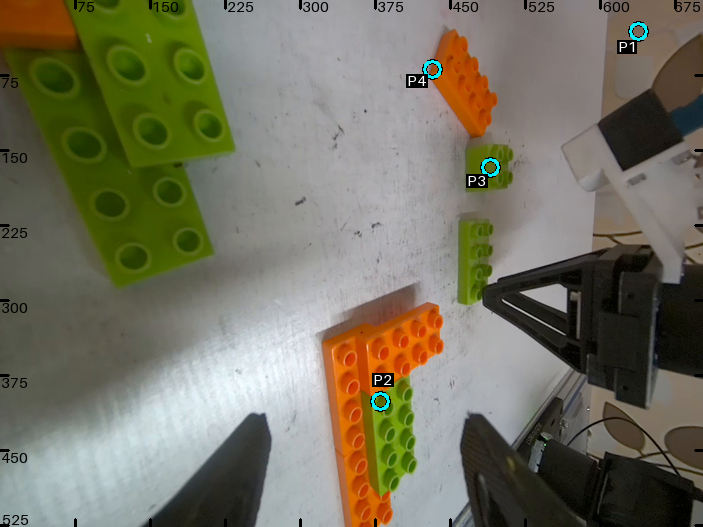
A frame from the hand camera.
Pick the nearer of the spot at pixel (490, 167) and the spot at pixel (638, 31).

the spot at pixel (490, 167)

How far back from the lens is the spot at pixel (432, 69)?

0.187 metres

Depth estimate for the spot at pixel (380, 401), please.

0.164 metres

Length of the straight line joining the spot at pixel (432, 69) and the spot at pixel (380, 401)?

0.195 metres

